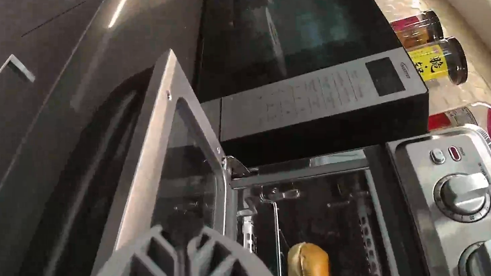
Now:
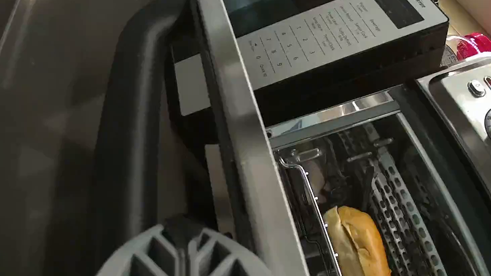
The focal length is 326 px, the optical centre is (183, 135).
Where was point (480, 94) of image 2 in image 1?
[439, 161]
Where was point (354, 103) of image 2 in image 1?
[331, 156]
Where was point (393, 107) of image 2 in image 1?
[364, 164]
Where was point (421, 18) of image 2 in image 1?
[402, 88]
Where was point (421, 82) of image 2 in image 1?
[390, 144]
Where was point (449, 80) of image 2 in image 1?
[414, 146]
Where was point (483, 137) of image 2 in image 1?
[429, 200]
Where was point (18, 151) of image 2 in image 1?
[48, 153]
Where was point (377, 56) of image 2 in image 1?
[357, 119]
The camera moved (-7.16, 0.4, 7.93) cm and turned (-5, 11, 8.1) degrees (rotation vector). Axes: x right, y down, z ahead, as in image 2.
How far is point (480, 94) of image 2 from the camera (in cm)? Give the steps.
Match in image 1: (439, 161)
Lens distortion: too large to triangulate
Estimated depth ≈ 24.4 cm
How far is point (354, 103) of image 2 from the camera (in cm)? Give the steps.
Match in image 1: (331, 156)
Lens distortion: small
With the camera's turn undone = (331, 156) rotated by (5, -11, -8.1) degrees = (260, 112)
Parallax in x = 260 - 354 = -94 px
Pixels from centre = 260 - 183 = 77 px
Depth = (focal length · move right - pixels from centre · move ahead) / parallax = (326 · (-7.16) - 77 · 7.93) / (-94) = (-2334.16 - 610.61) / (-94) = -2944.77 / (-94) = 31.3 cm
